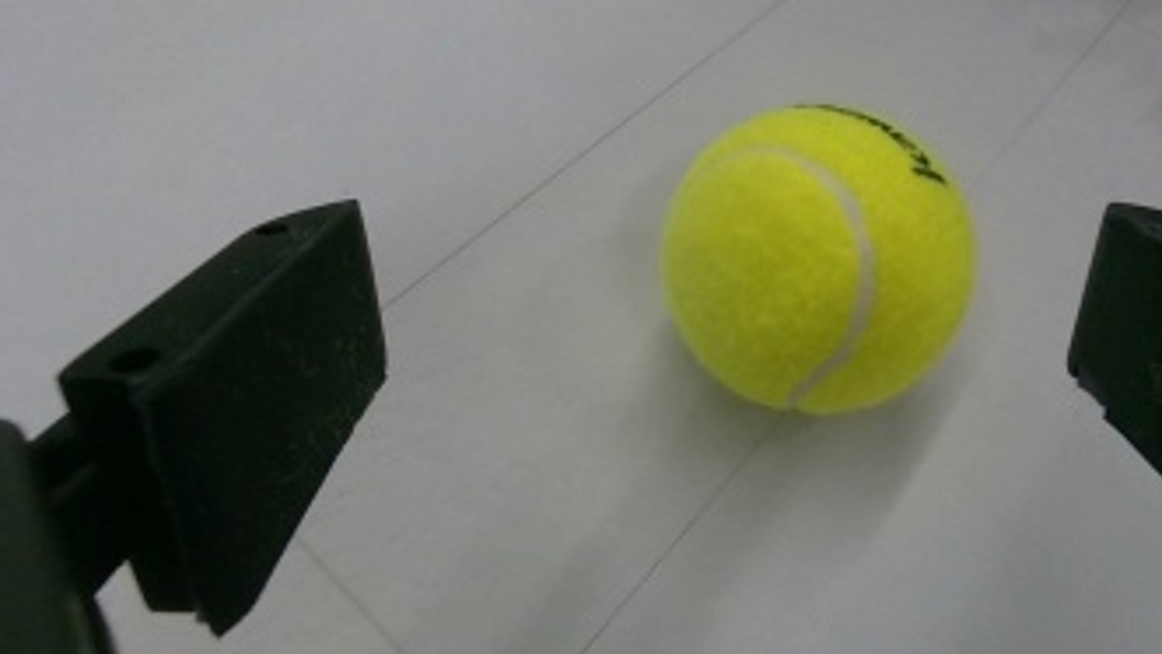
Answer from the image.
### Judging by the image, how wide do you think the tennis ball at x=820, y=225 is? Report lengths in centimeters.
6.1

